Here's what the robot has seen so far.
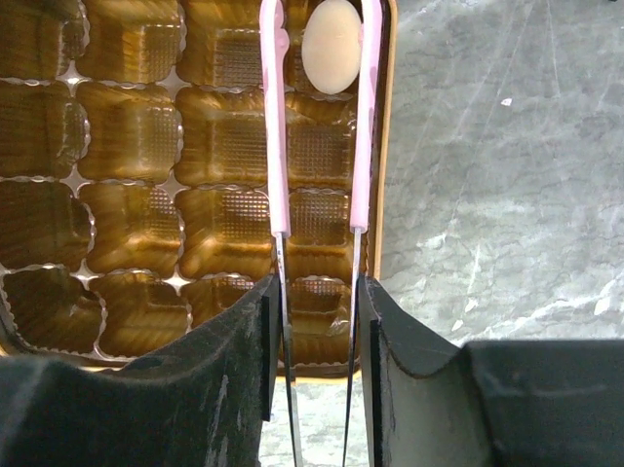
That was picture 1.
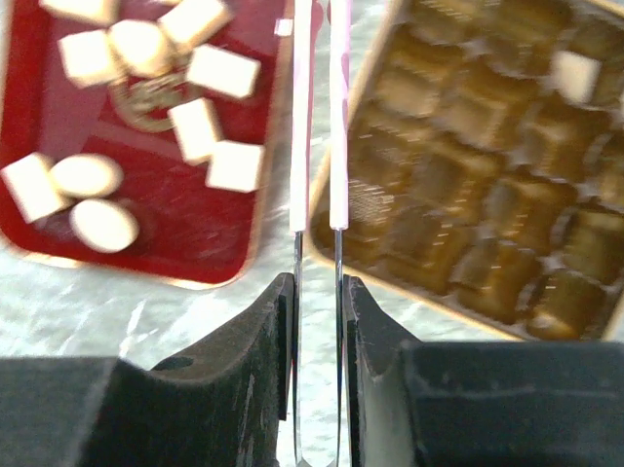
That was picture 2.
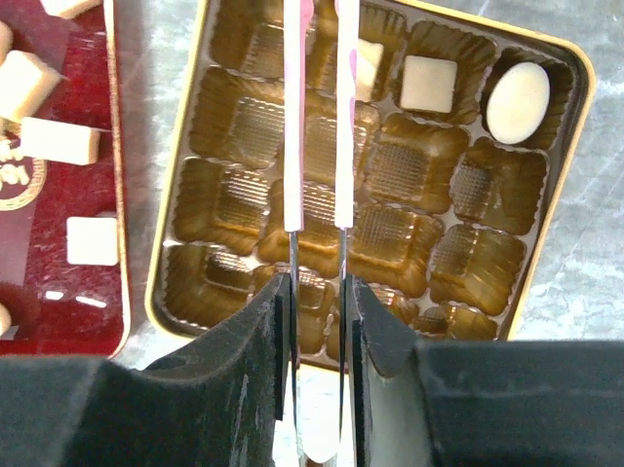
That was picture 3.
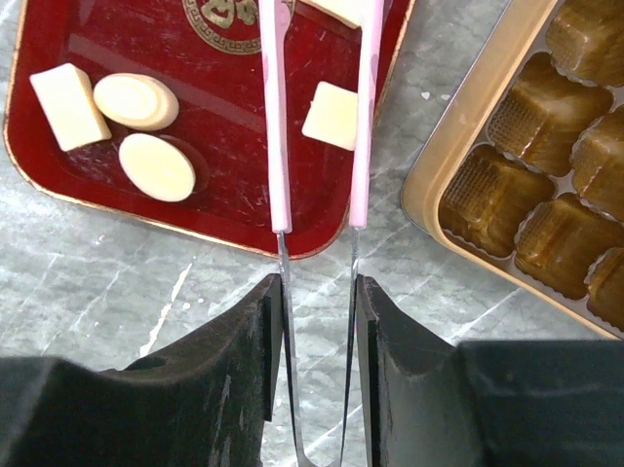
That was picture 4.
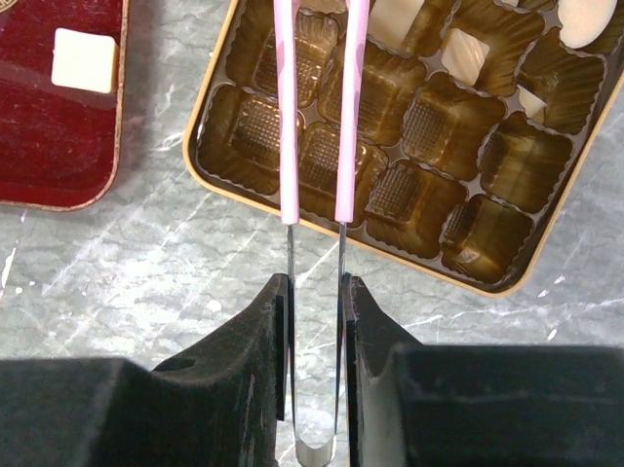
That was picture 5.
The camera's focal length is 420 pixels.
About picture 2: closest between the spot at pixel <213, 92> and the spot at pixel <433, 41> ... The spot at pixel <433, 41>.
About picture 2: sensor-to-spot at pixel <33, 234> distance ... 28.6 cm.
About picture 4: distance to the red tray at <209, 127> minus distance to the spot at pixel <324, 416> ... -3.9 cm.
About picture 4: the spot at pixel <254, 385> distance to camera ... 9.3 cm.
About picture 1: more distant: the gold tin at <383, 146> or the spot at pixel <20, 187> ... The spot at pixel <20, 187>.
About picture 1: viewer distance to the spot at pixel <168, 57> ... 21.6 cm.
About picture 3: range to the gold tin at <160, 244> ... 20.7 cm.
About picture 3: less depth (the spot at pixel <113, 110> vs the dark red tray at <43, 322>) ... The spot at pixel <113, 110>.
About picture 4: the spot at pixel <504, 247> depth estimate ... 19.3 cm.
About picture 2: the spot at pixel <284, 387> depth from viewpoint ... 10.7 cm.
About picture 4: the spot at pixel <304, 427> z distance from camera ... 26.3 cm.
